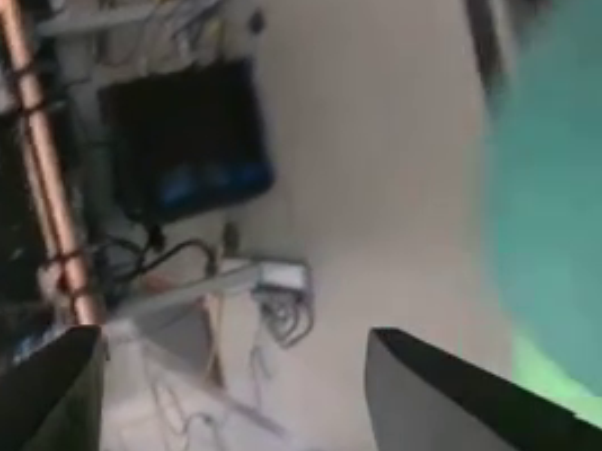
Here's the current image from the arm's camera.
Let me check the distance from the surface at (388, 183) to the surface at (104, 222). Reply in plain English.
A straight line from the surface at (388, 183) to the surface at (104, 222) would be 0.94 m long.
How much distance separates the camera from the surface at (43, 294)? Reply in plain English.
The distance from the camera to the surface at (43, 294) is 2.27 m.
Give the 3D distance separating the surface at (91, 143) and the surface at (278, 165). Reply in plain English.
A straight line from the surface at (91, 143) to the surface at (278, 165) would be 0.64 m long.
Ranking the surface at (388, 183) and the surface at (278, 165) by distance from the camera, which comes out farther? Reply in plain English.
As for the surface at (388, 183) and the surface at (278, 165), the farther away is the surface at (278, 165).
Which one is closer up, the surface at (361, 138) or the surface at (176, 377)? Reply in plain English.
Between the surface at (176, 377) and the surface at (361, 138), the nearer to the camera turns out to be the surface at (361, 138).
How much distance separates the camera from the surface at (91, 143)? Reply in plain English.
Relative to the camera, the surface at (91, 143) sits at a depth of 2.24 m.
